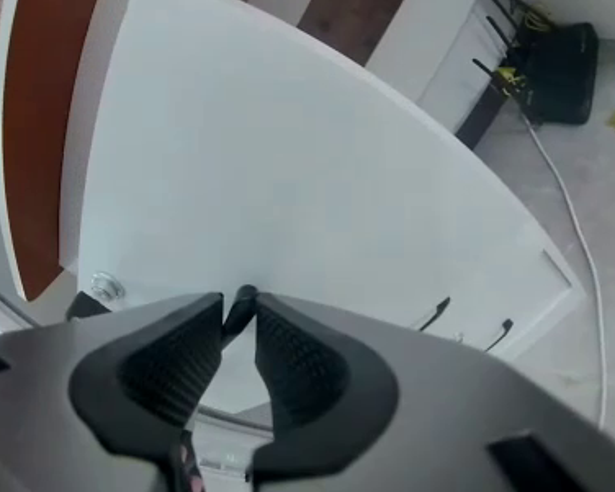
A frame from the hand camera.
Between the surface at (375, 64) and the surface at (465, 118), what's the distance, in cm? 32.9 cm
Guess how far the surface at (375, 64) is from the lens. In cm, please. 45.4 cm
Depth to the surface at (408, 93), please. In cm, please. 50.6 cm
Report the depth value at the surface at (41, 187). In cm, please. 11.9 cm
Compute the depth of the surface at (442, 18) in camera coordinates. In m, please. 0.398 m
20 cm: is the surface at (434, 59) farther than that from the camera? Yes
